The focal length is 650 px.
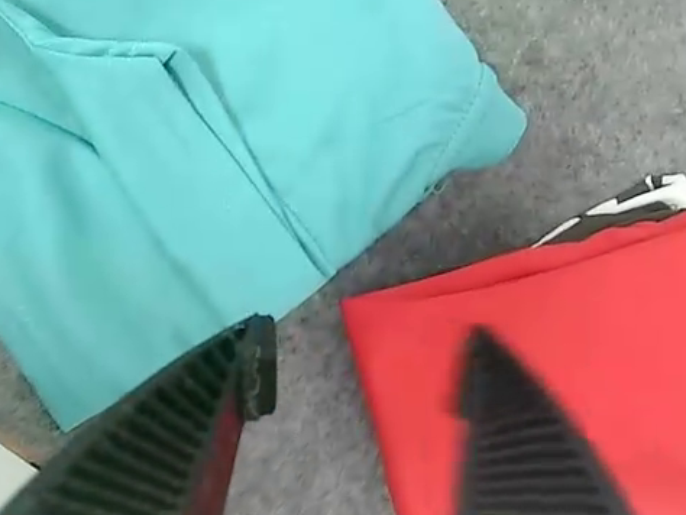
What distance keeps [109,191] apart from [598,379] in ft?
0.685

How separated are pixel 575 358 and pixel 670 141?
13.3 cm

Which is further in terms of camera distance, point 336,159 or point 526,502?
point 336,159

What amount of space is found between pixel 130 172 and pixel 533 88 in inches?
7.12

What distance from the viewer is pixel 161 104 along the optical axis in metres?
0.248

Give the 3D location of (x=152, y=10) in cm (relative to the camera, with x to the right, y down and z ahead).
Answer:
(-7.2, -9.3, 24.1)

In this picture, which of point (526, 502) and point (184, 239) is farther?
point (184, 239)

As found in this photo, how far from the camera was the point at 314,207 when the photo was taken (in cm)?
26.8

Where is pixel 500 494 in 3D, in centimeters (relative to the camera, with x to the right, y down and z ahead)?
(2.0, 3.1, 8.7)

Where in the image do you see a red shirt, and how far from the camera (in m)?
(572, 332), 0.267 m

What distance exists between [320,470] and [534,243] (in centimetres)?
14.5

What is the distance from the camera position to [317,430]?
0.296 m

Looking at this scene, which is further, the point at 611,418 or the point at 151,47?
the point at 611,418

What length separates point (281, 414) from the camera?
289 millimetres

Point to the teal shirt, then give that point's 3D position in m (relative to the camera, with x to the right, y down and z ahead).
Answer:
(164,100), at (-0.069, -0.061, 0.247)

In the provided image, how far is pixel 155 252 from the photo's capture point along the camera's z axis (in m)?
0.258

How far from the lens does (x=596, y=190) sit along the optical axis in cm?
31.8

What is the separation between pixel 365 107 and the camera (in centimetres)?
26.1

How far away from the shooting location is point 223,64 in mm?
253
